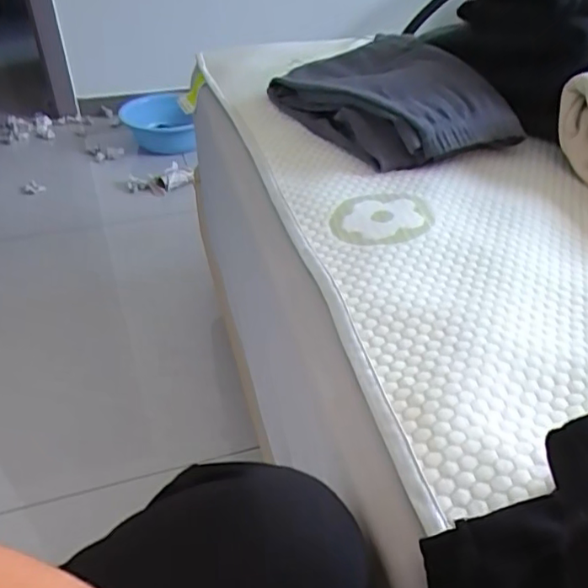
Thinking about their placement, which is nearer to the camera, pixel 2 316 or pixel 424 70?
pixel 424 70

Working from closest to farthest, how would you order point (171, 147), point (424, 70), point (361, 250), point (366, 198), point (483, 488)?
1. point (483, 488)
2. point (361, 250)
3. point (366, 198)
4. point (424, 70)
5. point (171, 147)

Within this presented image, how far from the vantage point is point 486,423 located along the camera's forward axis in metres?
0.364

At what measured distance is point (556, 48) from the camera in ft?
2.289

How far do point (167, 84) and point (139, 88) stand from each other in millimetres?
309

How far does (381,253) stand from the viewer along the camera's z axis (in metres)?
0.498

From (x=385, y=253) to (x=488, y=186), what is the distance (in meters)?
0.178

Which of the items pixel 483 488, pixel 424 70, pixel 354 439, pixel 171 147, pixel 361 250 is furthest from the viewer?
pixel 171 147

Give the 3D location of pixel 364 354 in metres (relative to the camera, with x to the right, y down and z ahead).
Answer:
(0.053, 0.045, 0.420)

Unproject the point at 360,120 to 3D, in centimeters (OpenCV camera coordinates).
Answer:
(7.3, -19.1, 61.7)

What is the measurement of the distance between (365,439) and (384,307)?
11.2 centimetres

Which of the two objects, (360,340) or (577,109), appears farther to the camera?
(577,109)

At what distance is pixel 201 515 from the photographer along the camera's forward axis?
0.320 m

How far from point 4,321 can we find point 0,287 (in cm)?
8.9

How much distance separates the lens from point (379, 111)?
0.611 metres

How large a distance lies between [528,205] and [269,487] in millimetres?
412

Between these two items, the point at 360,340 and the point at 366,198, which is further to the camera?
the point at 366,198

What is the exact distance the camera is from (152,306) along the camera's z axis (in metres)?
1.487

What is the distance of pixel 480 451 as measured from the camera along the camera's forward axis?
34.9 cm

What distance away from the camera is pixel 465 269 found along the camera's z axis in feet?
1.601

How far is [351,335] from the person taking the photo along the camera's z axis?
431 mm

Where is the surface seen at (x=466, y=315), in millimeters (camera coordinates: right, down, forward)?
(135, 17, 439)

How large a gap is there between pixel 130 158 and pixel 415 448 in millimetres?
1980
